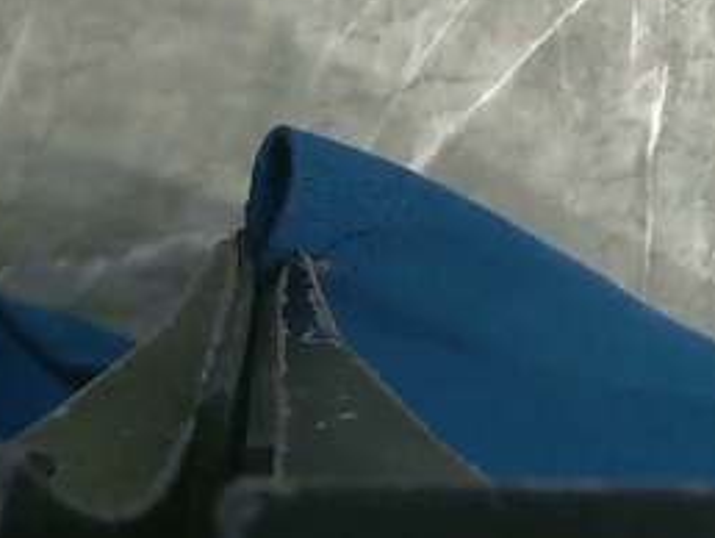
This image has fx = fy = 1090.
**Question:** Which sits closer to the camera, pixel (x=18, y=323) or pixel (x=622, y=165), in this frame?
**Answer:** Pixel (x=18, y=323)

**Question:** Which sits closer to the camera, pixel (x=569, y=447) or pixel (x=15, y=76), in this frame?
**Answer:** Pixel (x=15, y=76)

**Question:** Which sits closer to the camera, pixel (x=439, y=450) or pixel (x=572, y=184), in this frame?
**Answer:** Pixel (x=439, y=450)

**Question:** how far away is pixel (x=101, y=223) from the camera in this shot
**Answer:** Approximately 23.0 centimeters

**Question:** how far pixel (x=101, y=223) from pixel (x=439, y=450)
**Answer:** Approximately 16.2 centimeters

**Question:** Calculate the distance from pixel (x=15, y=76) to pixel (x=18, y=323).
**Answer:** Approximately 5.0 centimeters

